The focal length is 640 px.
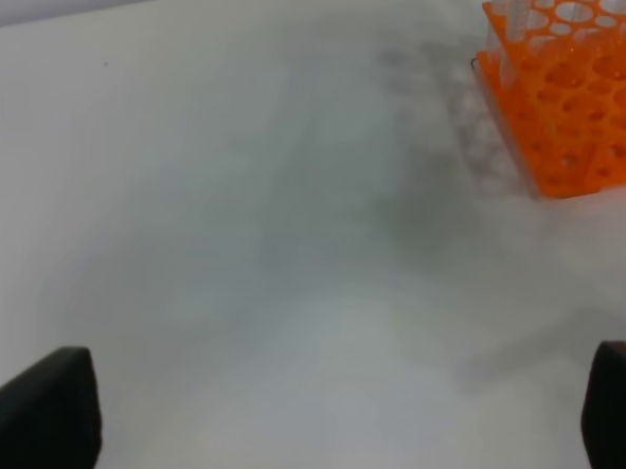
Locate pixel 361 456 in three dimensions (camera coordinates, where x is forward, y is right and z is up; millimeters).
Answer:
(362, 27, -124)

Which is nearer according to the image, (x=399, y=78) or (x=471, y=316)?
(x=471, y=316)

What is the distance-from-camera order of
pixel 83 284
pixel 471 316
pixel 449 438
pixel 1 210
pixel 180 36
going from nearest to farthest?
1. pixel 449 438
2. pixel 471 316
3. pixel 83 284
4. pixel 1 210
5. pixel 180 36

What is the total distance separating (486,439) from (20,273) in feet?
1.090

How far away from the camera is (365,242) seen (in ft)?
1.488

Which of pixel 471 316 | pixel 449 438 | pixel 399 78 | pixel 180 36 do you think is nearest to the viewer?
pixel 449 438

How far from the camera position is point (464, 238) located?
447 mm

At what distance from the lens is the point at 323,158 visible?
0.510 meters

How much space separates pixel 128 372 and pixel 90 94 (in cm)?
28.9

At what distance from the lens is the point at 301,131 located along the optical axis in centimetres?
53.3

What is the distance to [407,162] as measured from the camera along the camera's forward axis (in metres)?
0.499

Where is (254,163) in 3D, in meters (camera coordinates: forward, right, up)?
(0.513, -0.046, 0.057)

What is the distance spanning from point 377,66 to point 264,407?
330mm

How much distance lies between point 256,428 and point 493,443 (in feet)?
0.437

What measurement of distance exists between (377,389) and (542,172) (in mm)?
201

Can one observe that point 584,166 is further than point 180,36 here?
No

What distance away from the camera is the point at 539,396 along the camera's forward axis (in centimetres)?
37.3

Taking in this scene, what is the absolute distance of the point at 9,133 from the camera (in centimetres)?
56.1

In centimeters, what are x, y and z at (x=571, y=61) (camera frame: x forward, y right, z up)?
(46.0, 18.4, 12.3)

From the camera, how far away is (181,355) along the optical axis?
16.21 inches

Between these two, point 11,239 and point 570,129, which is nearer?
point 570,129

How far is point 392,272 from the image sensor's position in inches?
17.16

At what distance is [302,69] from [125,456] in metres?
0.361
